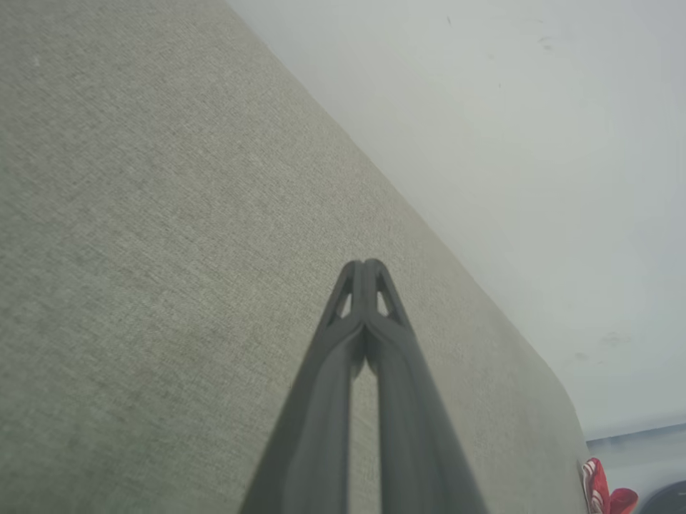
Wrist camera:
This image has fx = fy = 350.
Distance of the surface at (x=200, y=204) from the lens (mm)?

213

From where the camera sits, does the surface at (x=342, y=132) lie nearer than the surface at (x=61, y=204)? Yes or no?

No.

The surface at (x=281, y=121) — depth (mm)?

319

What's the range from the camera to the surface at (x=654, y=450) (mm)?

997

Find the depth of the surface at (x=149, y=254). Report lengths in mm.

180

